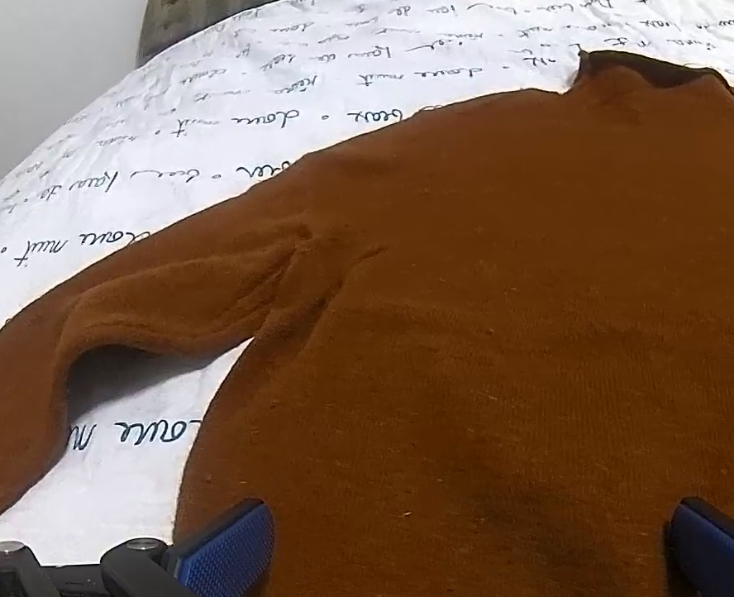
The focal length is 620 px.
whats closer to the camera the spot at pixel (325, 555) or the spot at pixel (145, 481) the spot at pixel (325, 555)
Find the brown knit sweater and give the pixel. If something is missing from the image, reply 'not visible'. (564, 301)
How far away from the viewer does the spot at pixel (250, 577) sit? 13 cm
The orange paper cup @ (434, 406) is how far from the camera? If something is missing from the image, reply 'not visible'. not visible
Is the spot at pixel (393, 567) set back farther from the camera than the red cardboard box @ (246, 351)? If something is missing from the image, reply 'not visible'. not visible
